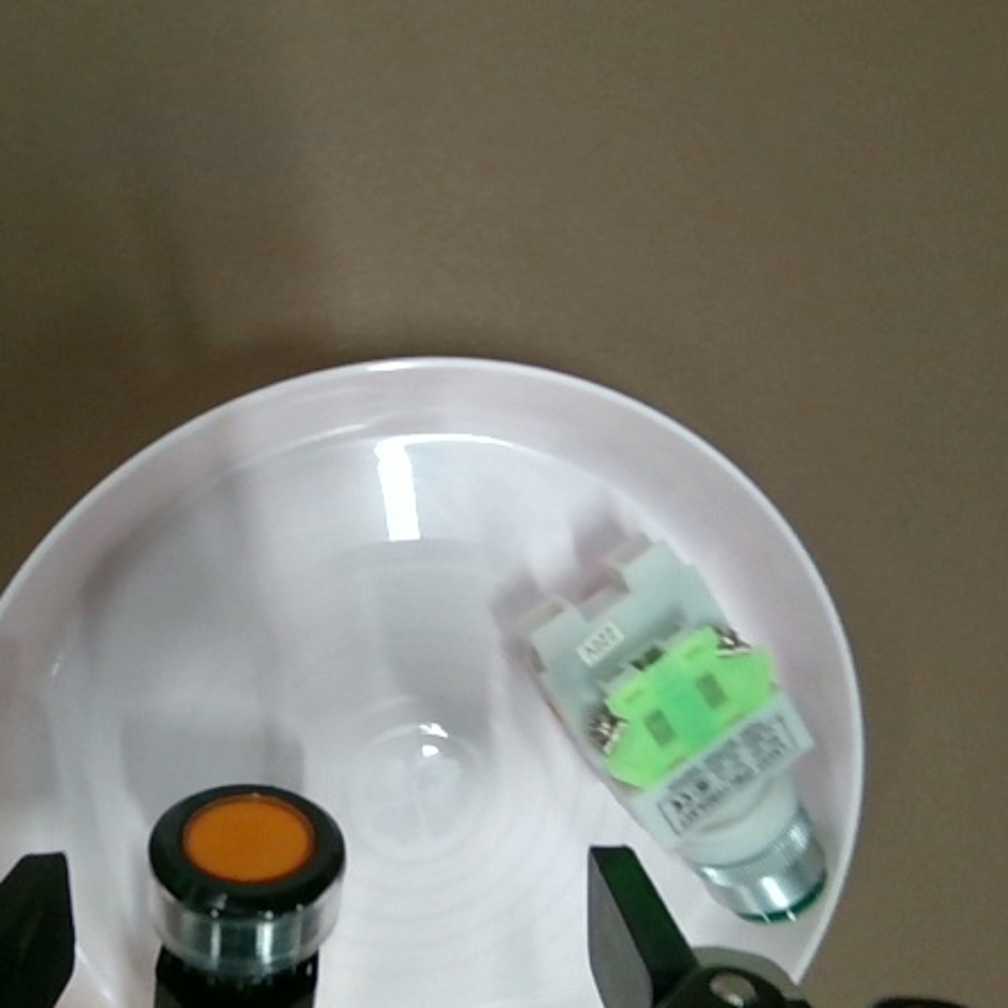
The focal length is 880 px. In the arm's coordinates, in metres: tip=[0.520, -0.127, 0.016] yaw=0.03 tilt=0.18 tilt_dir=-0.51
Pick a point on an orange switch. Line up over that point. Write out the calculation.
Orange switch: pixel (247, 871)
Where the gripper would land: (329, 864)
Offset right in the picture ≈ -0.015 m
Offset up in the picture ≈ 0.007 m
Picture right, in the arm's axes = (cos(yaw), sin(yaw)) = (cos(0.03), sin(0.03)) = (1.000, 0.030)
Picture up, in the arm's axes = (-sin(yaw), cos(yaw)) = (-0.030, 1.000)
Move = offset right × picture right + offset up × picture up = -0.015 × (1.000, 0.030) + 0.007 × (-0.030, 1.000) = (-0.015, 0.007) m
Goal = tip + move = (0.520, -0.127) + (-0.015, 0.007) = (0.505, -0.120) m
Distance to move = √((-0.015)² + 0.007²) = 0.017 m
Lined up before moving (within 0.02 m)? 0.017 < 0.02, so yes
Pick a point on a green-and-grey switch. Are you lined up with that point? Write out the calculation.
Green-and-grey switch: pixel (679, 726)
Where the gripper would land: (329, 864)
Offset right in the picture ≈ 0.065 m
Offset up in the picture ≈ 0.025 m
Picture right, in the arm's axes = (cos(yaw), sin(yaw)) = (cos(0.03), sin(0.03)) = (1.000, 0.030)
Picture up, in the arm's axes = (-sin(yaw), cos(yaw)) = (-0.030, 1.000)
Move = offset right × picture right + offset up × picture up = 0.065 × (1.000, 0.030) + 0.025 × (-0.030, 1.000) = (0.064, 0.027) m
Goal = tip + move = (0.520, -0.127) + (0.064, 0.027) = (0.584, -0.100) m
Distance to move = √(0.064² + 0.027²) = 0.069 m
Lined up (within 0.02 m)? 0.069 ≥ 0.02, so no
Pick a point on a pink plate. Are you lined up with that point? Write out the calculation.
Pink plate: pixel (337, 520)
Where the gripper would land: (329, 864)
Offset right in the picture ≈ 0.005 m
Offset up in the picture ≈ 0.062 m
Picture right, in the arm's axes = (cos(yaw), sin(yaw)) = (cos(0.03), sin(0.03)) = (1.000, 0.030)
Picture up, in the arm's axes = (-sin(yaw), cos(yaw)) = (-0.030, 1.000)
Move = offset right × picture right + offset up × picture up = 0.005 × (1.000, 0.030) + 0.062 × (-0.030, 1.000) = (0.003, 0.062) m
Goal = tip + move = (0.520, -0.127) + (0.003, 0.062) = (0.523, -0.065) m
Distance to move = √(0.003² + 0.062²) = 0.062 m
Lined up (within 0.02 m)? 0.062 ≥ 0.02, so no
